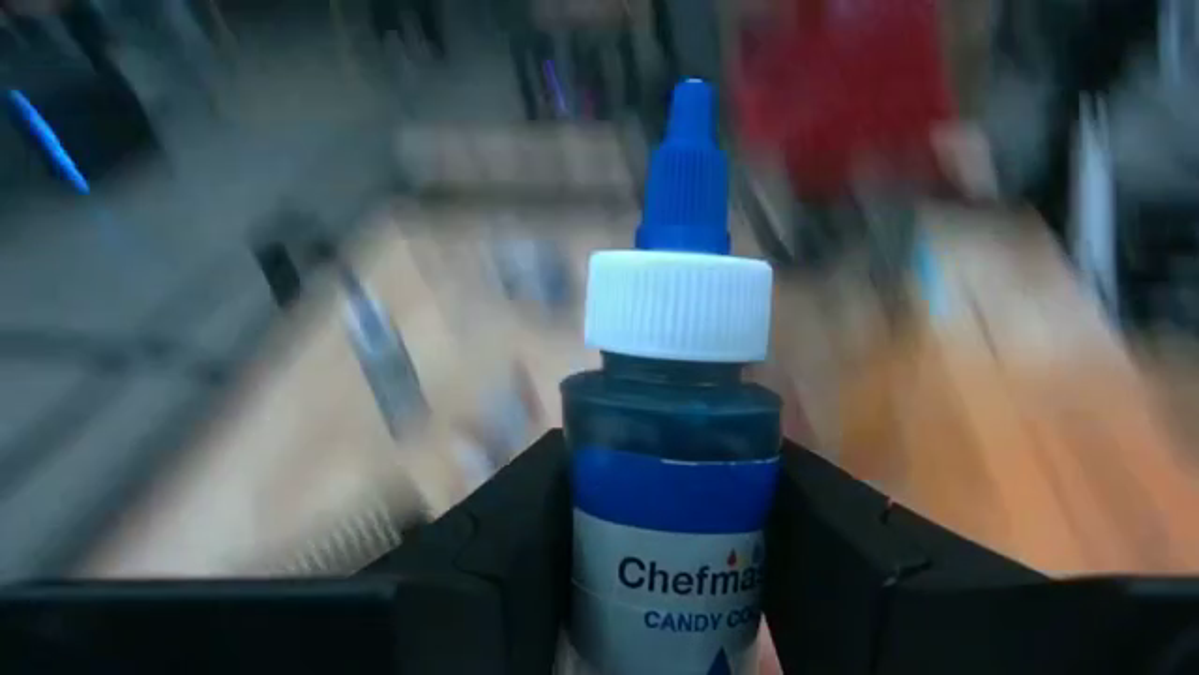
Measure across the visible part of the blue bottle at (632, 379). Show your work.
Actual size ≈ 2.5 cm
Edges: (564, 381), (740, 376)
Apparent size = √((740 − 564)² + (381 − 376)²) = 176 px
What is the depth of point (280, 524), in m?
0.43
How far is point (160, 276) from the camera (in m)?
2.42
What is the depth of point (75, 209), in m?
2.96
